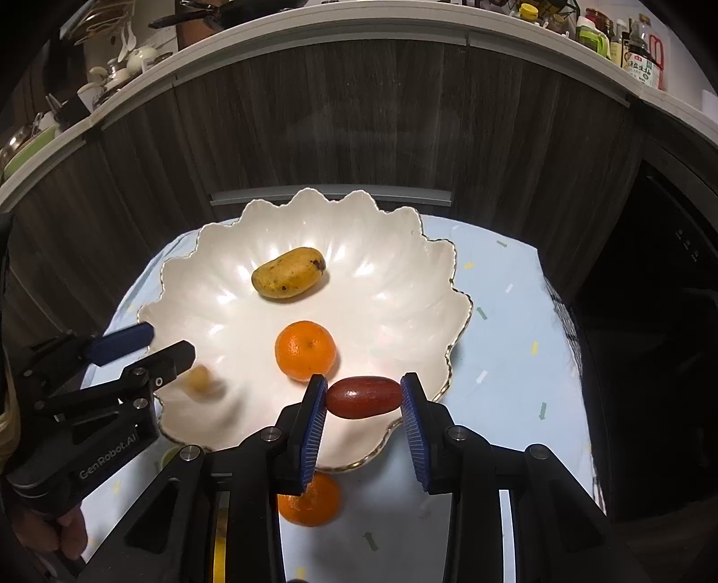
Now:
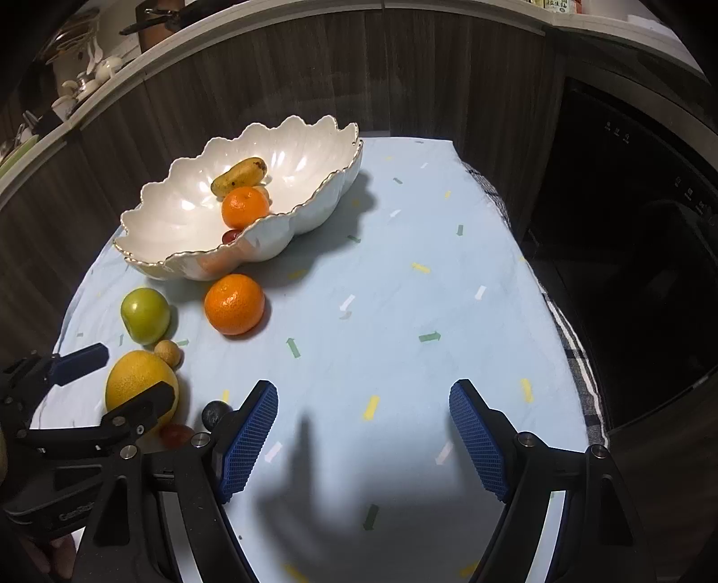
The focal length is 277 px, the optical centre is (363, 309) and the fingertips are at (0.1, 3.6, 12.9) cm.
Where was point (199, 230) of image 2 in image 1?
[242, 345]
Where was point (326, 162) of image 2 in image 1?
[405, 280]
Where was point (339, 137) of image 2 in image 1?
[426, 251]
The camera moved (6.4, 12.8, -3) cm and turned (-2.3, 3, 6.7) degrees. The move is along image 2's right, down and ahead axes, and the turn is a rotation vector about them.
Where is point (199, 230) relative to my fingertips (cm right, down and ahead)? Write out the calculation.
Match in image 1: (242, 345)
Lens distortion: too large to triangulate
Estimated depth ≈ 26.9 cm
Right of the camera ≈ -18.7 cm
Down from the camera ≈ -9.0 cm
Offset = (right, down, depth) − fingertips = (-18.7, -9.0, 26.9) − (0.1, 3.6, 12.9) = (-18.8, -12.6, 14.0) cm
Between the fingers? no
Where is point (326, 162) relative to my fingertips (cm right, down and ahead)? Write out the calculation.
Match in image 1: (405, 280)
Lens distortion: too large to triangulate
Estimated depth ≈ 28.5 cm
Right of the camera ≈ -4.2 cm
Down from the camera ≈ -16.9 cm
Offset = (right, down, depth) − fingertips = (-4.2, -16.9, 28.5) − (0.1, 3.6, 12.9) = (-4.3, -20.5, 15.6) cm
Between the fingers? no
